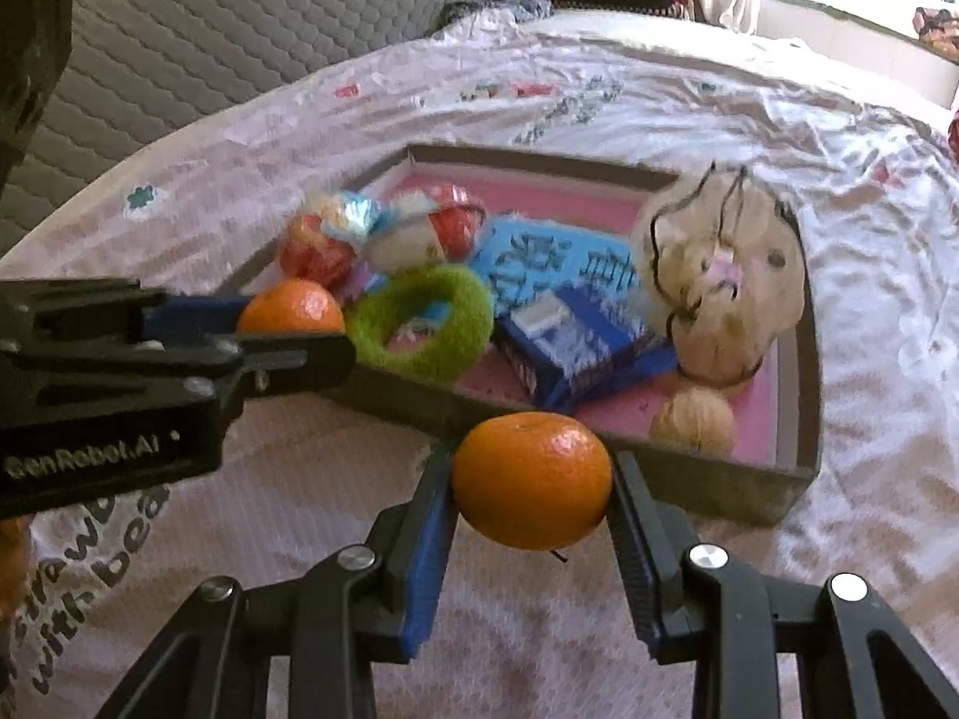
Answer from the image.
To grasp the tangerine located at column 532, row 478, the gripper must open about 0.036 metres.
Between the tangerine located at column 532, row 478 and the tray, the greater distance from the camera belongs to the tray.
